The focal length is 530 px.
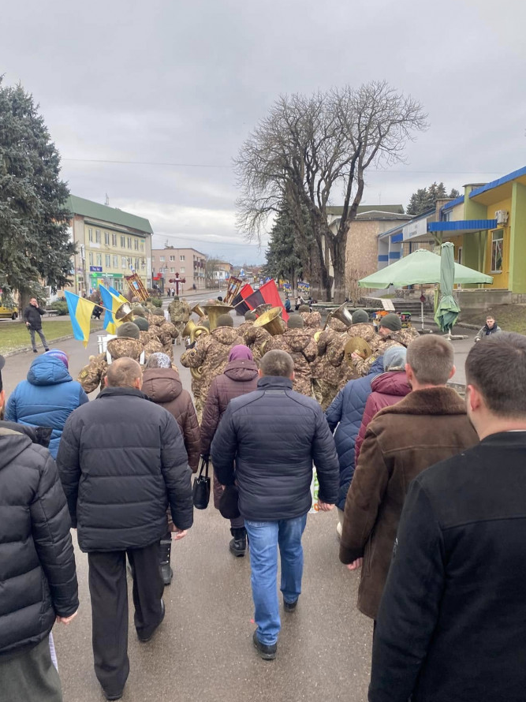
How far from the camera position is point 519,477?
1.41m

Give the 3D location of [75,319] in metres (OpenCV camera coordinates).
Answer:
(-3.52, -0.58, 9.90)

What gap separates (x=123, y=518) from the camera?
302 centimetres

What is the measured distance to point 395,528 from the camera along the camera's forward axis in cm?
243

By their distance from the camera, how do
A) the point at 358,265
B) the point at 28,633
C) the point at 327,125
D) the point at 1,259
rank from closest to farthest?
the point at 28,633 < the point at 1,259 < the point at 327,125 < the point at 358,265

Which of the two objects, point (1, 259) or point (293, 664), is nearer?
point (293, 664)

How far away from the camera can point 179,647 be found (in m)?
3.41

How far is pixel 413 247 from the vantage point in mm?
43405

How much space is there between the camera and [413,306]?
93.8 ft

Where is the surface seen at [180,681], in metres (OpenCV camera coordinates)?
(-0.49, 1.96, 3.12)

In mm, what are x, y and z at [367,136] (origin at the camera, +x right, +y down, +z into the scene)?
(6991, -14456, 36352)

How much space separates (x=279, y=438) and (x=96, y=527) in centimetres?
123

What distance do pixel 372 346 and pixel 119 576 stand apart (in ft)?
13.2

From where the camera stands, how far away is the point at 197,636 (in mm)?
3531

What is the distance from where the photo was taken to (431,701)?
157 cm

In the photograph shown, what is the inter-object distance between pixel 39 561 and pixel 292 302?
120ft

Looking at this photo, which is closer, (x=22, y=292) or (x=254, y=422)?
(x=254, y=422)

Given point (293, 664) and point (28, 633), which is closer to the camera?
point (28, 633)

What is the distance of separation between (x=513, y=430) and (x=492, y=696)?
0.74m

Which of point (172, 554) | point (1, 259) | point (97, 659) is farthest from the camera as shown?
point (1, 259)

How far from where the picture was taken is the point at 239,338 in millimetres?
6663

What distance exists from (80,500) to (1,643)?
0.97m

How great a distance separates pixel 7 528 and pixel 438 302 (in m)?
18.0
